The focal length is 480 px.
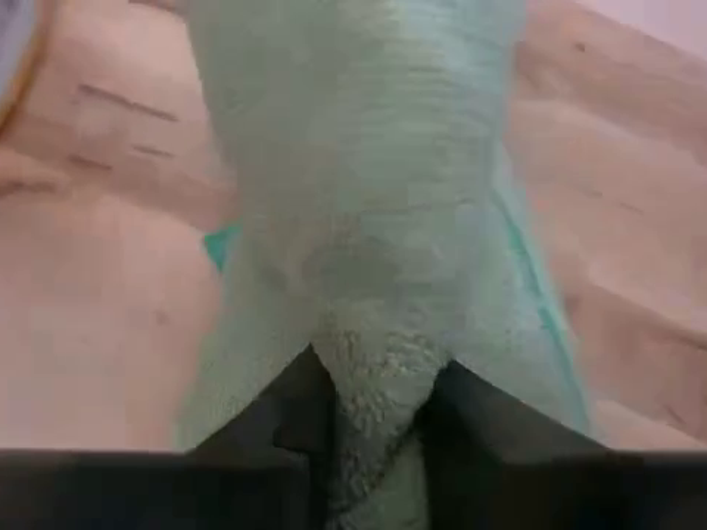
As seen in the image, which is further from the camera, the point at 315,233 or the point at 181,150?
the point at 181,150

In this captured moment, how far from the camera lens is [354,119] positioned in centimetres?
11.1

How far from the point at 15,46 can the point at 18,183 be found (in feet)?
0.141

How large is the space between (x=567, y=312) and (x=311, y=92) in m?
0.108

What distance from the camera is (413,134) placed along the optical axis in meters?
0.112

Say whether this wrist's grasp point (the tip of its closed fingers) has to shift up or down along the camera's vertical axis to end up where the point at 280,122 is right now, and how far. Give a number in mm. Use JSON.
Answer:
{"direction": "up", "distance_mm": 54}

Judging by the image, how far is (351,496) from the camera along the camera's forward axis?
9.0cm

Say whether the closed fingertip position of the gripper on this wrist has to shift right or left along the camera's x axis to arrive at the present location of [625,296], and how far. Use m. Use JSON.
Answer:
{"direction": "right", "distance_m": 0.087}

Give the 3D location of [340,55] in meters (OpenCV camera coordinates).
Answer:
(-0.003, -0.050, 0.114)

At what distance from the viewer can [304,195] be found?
0.110 metres

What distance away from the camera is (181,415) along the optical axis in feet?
0.461

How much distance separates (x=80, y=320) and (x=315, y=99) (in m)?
0.098

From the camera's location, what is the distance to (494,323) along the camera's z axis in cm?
13.8

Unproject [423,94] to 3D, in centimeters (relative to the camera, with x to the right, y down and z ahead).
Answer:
(1.6, -4.0, 11.5)

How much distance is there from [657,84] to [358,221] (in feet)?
0.451

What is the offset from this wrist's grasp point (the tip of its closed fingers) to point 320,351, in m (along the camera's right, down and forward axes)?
(-0.008, -0.002, -0.017)

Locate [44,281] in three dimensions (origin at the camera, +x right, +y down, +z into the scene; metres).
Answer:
(-0.096, 0.005, 0.140)

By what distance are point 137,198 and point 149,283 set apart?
28mm

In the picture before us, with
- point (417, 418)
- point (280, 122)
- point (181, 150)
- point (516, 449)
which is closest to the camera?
point (516, 449)

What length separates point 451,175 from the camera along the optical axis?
0.371ft

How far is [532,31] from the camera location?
0.563 ft

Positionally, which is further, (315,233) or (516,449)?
(315,233)

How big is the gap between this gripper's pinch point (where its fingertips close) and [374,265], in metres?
0.021

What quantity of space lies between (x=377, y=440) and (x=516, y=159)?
113 millimetres

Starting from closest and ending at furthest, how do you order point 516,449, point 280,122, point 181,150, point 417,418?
point 516,449 < point 417,418 < point 280,122 < point 181,150

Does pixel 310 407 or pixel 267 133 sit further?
pixel 267 133

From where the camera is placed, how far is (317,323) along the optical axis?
0.332 ft
